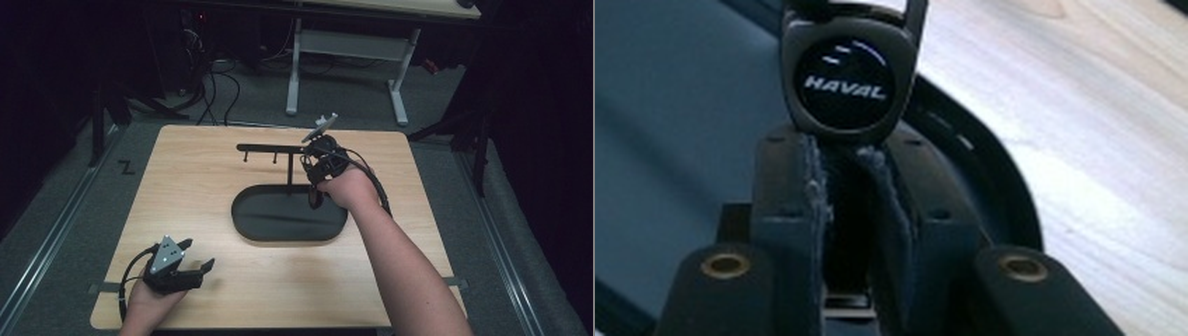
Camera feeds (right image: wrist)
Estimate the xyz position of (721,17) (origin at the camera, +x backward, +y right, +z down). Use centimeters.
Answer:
(-25.7, -7.7, -6.8)

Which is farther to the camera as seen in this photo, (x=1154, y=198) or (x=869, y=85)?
(x=1154, y=198)

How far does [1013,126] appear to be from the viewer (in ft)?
0.93

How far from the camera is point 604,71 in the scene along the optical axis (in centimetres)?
24.4

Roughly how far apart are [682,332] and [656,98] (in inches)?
8.30

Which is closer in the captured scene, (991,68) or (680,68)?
(680,68)

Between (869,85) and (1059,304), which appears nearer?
(1059,304)

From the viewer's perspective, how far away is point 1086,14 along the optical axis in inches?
11.72

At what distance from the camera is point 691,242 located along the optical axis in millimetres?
246

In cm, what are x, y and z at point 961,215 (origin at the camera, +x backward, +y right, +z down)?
(-8.3, 0.9, 0.6)

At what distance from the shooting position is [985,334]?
0.07 meters

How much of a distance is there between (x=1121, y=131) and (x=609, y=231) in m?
0.24

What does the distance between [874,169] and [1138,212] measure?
22.4 cm

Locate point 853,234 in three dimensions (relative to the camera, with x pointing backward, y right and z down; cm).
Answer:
(-10.1, -0.7, 1.1)

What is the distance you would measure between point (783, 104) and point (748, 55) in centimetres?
2.7

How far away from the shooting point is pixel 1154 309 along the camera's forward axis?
288 millimetres

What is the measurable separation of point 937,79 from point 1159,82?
0.11 metres

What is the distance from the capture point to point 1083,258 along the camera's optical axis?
0.931 feet

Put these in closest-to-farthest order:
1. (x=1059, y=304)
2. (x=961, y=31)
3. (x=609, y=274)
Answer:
(x=1059, y=304)
(x=609, y=274)
(x=961, y=31)

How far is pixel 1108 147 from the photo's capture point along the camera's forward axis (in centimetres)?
29.2

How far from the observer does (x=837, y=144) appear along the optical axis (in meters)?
0.11

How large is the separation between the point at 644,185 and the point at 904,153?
0.585 ft

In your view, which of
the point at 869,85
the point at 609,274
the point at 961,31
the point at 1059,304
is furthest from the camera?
the point at 961,31
